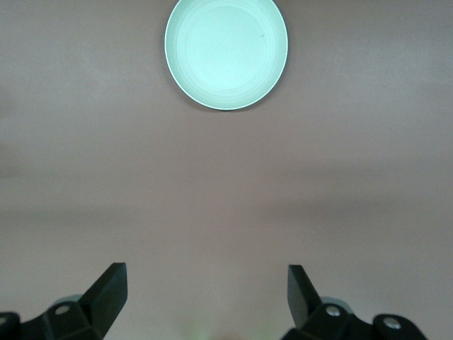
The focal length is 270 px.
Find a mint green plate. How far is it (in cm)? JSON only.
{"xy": [226, 53], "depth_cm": 52.1}
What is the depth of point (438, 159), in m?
0.581
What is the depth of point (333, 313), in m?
0.102
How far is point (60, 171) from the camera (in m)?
0.568
